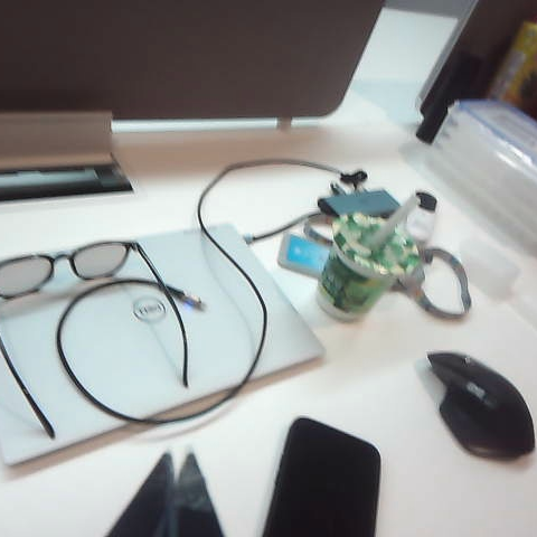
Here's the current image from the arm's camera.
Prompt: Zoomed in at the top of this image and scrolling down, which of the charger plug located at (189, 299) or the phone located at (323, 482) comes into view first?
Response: The charger plug

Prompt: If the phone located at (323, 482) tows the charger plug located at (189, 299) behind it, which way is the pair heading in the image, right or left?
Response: Right

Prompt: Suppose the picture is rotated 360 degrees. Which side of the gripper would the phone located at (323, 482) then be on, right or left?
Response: Right

